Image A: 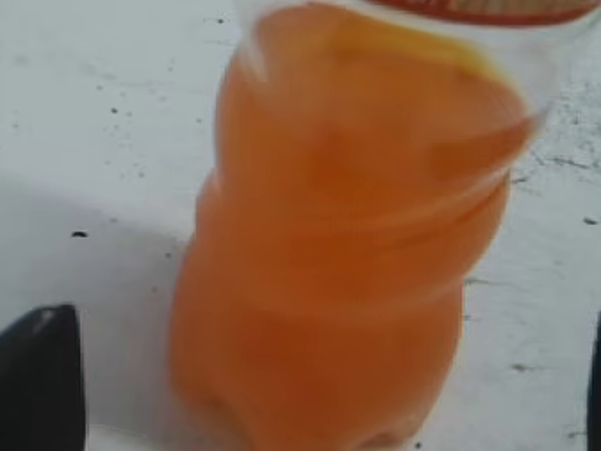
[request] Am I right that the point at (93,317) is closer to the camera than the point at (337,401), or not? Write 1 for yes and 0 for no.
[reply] 0
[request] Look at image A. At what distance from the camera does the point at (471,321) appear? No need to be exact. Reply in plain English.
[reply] Measured from the camera, the point at (471,321) is 23 cm away.
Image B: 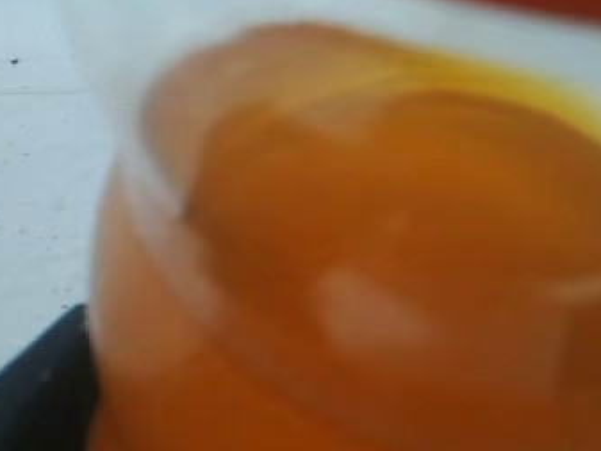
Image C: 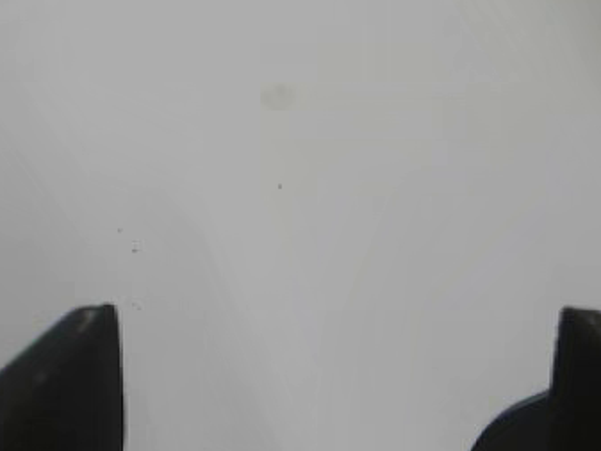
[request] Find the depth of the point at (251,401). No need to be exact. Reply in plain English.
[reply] From the viewpoint of this photo, the point at (251,401) is 33 cm away.
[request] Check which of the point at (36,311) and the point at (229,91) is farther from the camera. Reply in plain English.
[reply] Comparing the point at (229,91) and the point at (36,311), the more distant object is the point at (229,91).
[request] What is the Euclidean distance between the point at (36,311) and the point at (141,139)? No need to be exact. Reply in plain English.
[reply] The 3D distance between the point at (36,311) and the point at (141,139) comes to 9 cm.
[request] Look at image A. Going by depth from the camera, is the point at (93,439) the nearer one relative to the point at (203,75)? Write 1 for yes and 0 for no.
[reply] 1
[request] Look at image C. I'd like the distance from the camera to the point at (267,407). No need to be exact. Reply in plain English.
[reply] The point at (267,407) has a depth from the camera of 33 cm.
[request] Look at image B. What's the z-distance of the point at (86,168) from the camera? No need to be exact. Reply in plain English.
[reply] Measured from the camera, the point at (86,168) is 20 cm away.
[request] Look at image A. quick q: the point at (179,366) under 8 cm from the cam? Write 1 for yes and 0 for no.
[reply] 0
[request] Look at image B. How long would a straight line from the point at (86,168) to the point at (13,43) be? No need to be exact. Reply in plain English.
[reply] The distance separating the point at (86,168) and the point at (13,43) is roughly 6 cm.
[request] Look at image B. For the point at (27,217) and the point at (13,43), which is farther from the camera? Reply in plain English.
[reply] Comparing how far the point at (27,217) and the point at (13,43) are from the camera, the farther is the point at (13,43).
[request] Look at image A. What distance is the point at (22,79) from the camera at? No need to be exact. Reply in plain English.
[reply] Measured from the camera, the point at (22,79) is 27 cm away.
